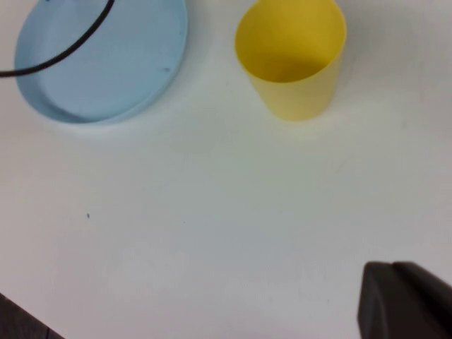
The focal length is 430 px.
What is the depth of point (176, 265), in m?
0.356
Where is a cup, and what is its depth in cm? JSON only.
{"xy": [291, 57], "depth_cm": 36.3}
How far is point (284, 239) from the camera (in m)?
0.339
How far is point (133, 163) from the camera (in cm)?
39.2
